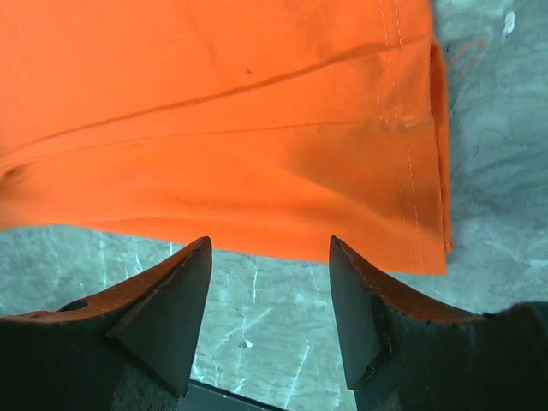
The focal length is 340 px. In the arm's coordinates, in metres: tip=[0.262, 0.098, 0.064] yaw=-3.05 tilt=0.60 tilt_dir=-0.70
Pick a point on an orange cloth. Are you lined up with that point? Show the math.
Orange cloth: at (265, 128)
Where the gripper would land if it went straight down: (312, 199)
Gap right in the image: about -0.029 m
Gap up in the image: about 0.038 m
Image right, in the arm's axes = (cos(yaw), sin(yaw)) = (cos(-3.05), sin(-3.05)) = (-0.996, -0.091)
Image up, in the arm's axes = (-sin(yaw), cos(yaw)) = (0.091, -0.996)
Move = gap right * image right + gap up * image up = -0.029 * (-0.996, -0.091) + 0.038 * (0.091, -0.996) = (0.032, -0.035) m
Goal = tip + move = (0.262, 0.098) + (0.032, -0.035) = (0.294, 0.063) m
Length of the move = sqrt(0.032^2 + (-0.035)^2) = 0.047 m
Lined up (within 0.02 m)? 0.047 >= 0.02, so no
